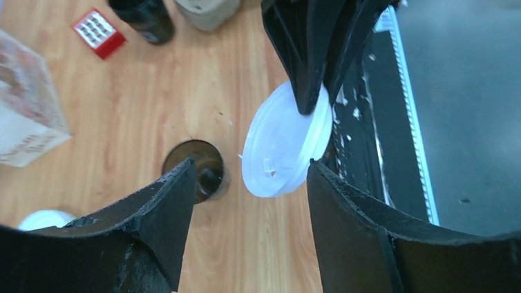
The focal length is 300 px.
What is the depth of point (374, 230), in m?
0.068
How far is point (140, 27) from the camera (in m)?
0.525
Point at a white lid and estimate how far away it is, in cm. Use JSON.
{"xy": [44, 218], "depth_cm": 45.5}
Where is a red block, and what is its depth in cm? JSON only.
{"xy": [97, 32], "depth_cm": 58.7}
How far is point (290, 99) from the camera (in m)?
0.233
